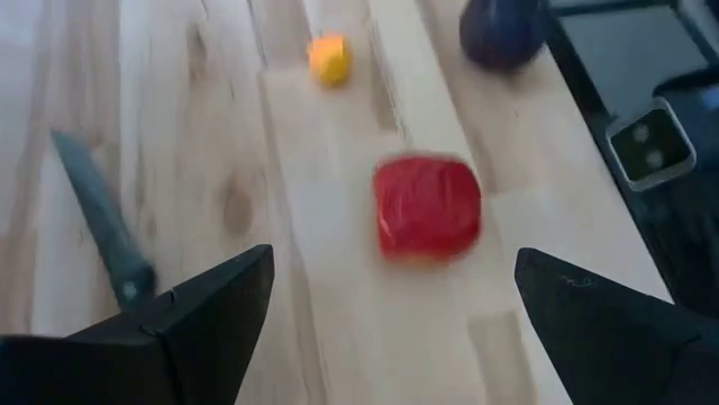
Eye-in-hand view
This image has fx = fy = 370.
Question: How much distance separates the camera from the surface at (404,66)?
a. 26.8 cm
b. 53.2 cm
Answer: a

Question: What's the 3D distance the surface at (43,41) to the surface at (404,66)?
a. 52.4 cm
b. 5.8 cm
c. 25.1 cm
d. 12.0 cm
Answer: c

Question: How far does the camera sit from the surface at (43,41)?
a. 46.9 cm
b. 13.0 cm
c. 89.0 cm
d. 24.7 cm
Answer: d

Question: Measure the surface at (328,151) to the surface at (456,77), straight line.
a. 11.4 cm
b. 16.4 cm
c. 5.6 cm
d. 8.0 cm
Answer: a

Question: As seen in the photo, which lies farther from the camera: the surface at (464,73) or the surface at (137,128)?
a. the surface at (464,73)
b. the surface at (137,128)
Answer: a

